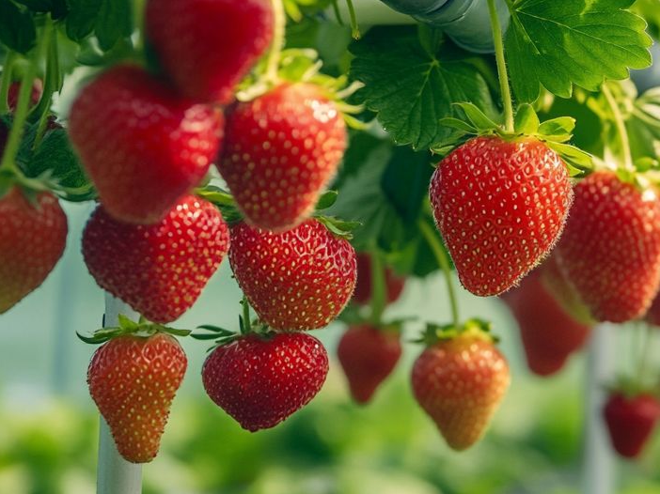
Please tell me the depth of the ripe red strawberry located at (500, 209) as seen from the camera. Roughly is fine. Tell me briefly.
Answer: Around 51 cm.
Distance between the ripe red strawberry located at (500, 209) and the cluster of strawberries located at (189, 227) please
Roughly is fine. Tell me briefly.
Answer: Best guess: 8 cm.
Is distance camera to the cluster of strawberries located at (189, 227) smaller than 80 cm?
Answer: yes
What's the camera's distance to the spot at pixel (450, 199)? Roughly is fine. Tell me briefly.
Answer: Around 51 cm.
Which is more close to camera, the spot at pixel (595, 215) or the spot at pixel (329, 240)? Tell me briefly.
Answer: Should be the spot at pixel (329, 240).
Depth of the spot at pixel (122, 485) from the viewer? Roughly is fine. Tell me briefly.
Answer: It's 53 cm away.
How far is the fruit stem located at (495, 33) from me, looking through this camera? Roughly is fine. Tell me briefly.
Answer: 52 cm from the camera.
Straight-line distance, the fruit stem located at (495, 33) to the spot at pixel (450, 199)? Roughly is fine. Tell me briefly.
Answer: The distance is about 5 cm.
